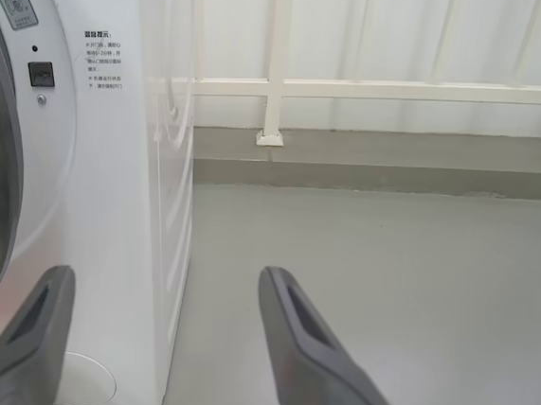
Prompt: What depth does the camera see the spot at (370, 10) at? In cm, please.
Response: 118.0 cm

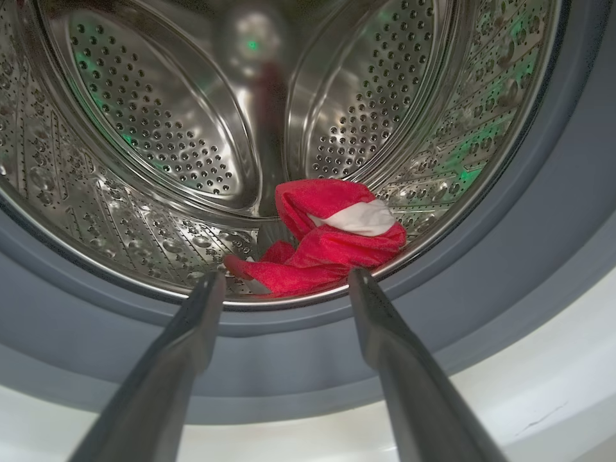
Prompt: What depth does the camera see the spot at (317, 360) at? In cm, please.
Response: 19.1 cm

